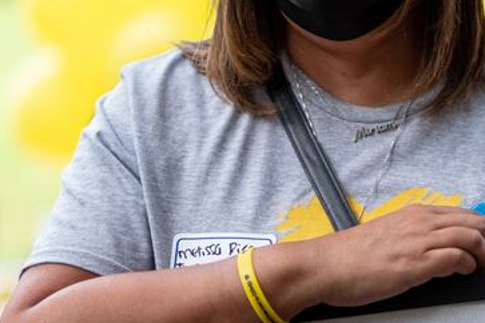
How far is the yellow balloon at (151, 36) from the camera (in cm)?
524.2
